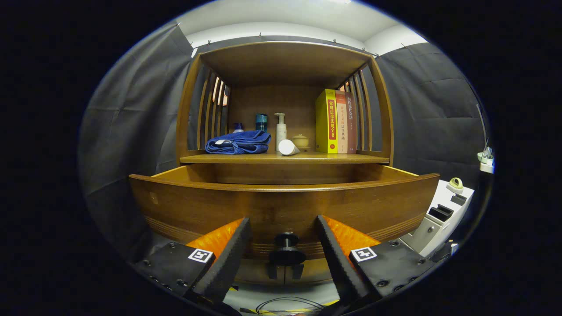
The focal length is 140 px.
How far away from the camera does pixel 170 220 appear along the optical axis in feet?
0.48

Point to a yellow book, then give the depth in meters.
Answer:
[327, 120], 0.481 meters

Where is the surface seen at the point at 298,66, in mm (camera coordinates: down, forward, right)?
(-433, 433, 52)

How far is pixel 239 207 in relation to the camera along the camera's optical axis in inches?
5.68

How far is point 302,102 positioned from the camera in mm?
638

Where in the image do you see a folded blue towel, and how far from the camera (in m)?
(239,142), 0.393 m

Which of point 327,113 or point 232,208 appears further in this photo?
point 327,113

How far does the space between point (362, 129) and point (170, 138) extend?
1.14 metres

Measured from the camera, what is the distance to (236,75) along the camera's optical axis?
48.2 centimetres

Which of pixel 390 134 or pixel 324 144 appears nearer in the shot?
pixel 390 134

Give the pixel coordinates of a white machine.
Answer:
(443,217)

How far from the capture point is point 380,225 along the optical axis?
0.16 metres

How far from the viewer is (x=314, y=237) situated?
0.503 feet

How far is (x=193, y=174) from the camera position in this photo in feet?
1.04

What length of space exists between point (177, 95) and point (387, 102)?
4.295 ft

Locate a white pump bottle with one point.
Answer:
(281,131)

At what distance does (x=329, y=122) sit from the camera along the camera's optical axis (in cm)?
48.0

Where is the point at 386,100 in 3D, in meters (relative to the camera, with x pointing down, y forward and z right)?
(-0.200, 0.284, 0.276)

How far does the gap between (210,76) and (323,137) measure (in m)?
0.54

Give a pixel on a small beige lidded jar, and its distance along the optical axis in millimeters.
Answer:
(301,141), 578 millimeters

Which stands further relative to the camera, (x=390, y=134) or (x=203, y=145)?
(x=203, y=145)

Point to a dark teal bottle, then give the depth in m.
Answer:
(261, 121), 0.590 m

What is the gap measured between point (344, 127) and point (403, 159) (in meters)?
1.12
